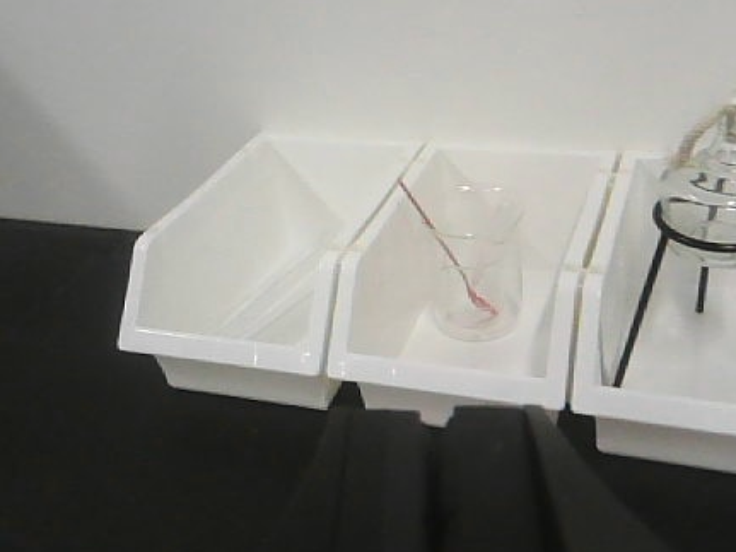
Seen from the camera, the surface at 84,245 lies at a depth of 0.86 metres.
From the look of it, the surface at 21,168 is 0.89 metres from the camera.
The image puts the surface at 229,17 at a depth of 0.70 metres.
